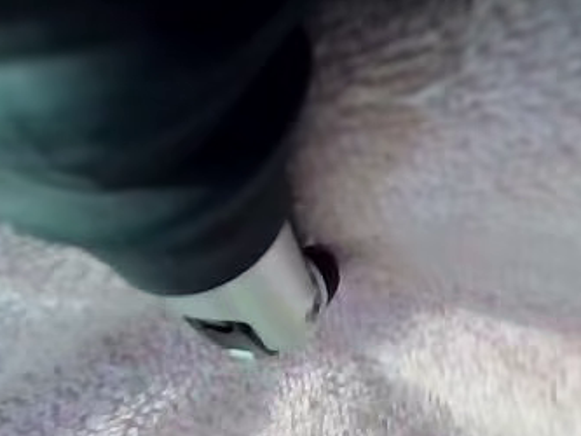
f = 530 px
The actual distance between point column 550, row 225 and point column 487, row 112 is close to 31 millimeters.
The actual distance between point column 199, row 236 and point column 451, row 258 is close to 66 millimeters.
The actual distance between point column 295, row 257 and point column 405, row 365 is close to 39 millimeters.
From the look of it, point column 107, row 252 is 77 millimeters from the camera.
The photo places point column 405, row 365 at a depth of 119 millimeters.
In this image, the depth of point column 487, row 112 is roughly 105 millimeters.
